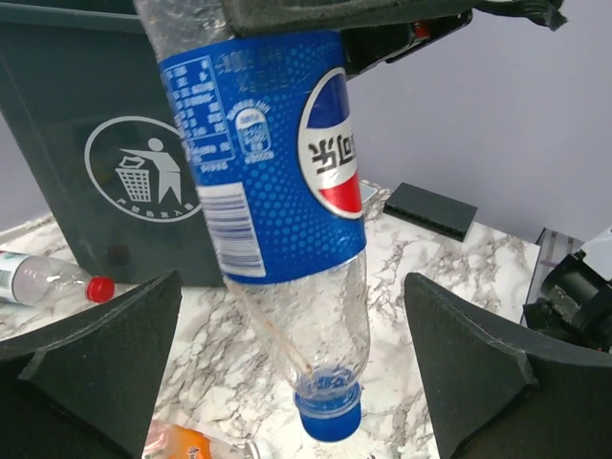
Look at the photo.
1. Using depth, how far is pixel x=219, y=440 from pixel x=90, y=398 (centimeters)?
Straight line: 33.4 centimeters.
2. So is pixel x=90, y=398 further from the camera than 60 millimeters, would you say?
Yes.
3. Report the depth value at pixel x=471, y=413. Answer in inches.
About 3.5 inches.
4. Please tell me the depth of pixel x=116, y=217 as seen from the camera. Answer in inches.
I'd estimate 17.3 inches.
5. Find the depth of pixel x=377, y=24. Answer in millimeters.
Roughly 105 millimeters.
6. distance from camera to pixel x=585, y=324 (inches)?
15.6 inches from the camera.
